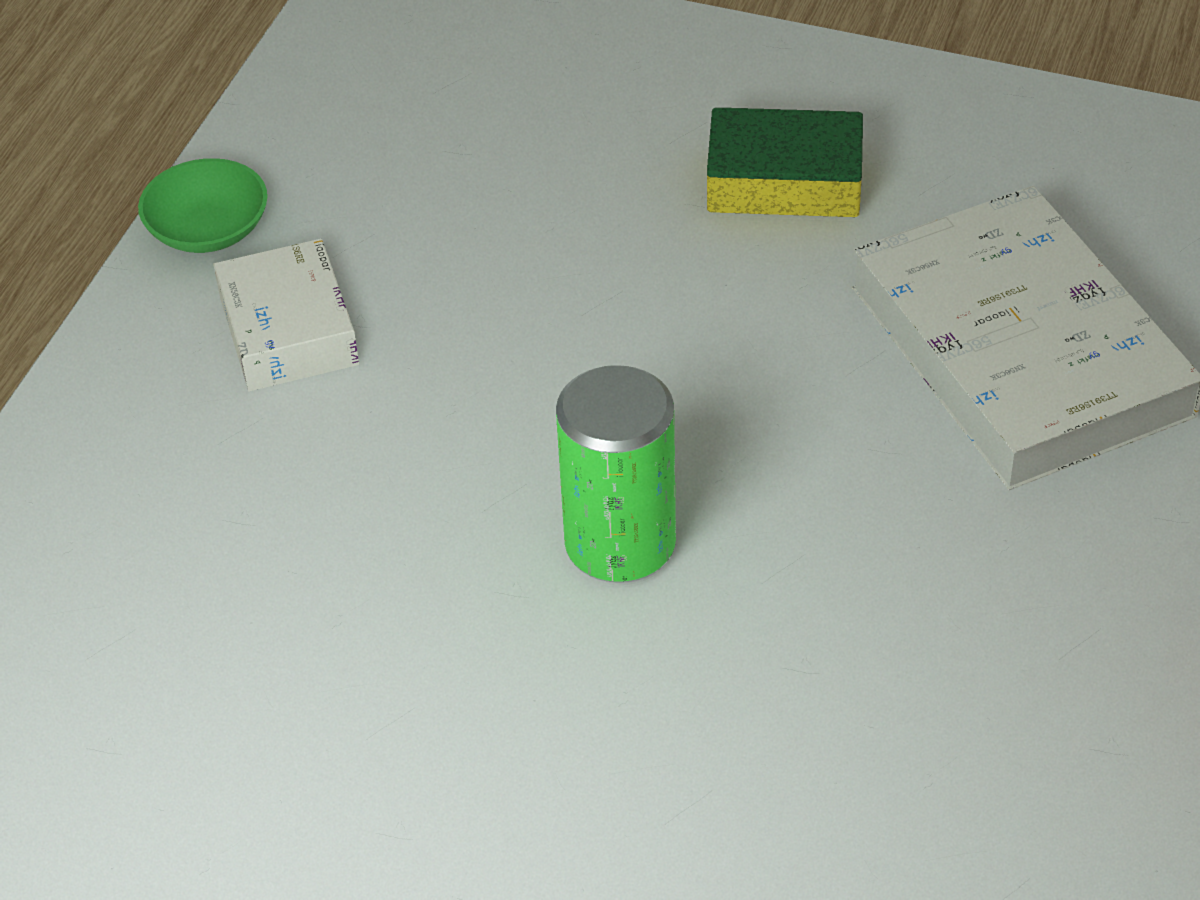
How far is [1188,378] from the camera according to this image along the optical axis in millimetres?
1513

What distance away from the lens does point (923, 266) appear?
158.5 cm

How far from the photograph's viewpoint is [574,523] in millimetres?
1439

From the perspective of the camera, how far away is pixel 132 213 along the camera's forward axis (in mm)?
2641

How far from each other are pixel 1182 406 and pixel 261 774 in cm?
59.8

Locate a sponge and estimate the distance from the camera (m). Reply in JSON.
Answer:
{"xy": [785, 162], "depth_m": 1.650}

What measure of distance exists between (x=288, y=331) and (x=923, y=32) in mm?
1409

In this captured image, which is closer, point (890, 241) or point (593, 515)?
point (593, 515)

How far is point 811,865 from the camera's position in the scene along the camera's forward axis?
4.368 feet

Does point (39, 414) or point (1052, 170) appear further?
point (1052, 170)

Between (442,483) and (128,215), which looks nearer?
(442,483)

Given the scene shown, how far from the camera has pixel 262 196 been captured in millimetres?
1665

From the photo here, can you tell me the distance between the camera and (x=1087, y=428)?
1.498 metres

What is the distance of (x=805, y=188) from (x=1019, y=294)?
0.170 meters

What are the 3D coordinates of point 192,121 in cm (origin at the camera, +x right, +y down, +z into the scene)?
(-44.6, -35.9, 273.8)

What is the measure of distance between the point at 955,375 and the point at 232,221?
1.642 ft

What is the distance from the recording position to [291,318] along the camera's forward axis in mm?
1576

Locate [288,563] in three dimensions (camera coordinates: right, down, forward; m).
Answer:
(-0.185, 0.067, 1.483)

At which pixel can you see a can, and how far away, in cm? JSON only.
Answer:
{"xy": [617, 472], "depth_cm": 138.8}
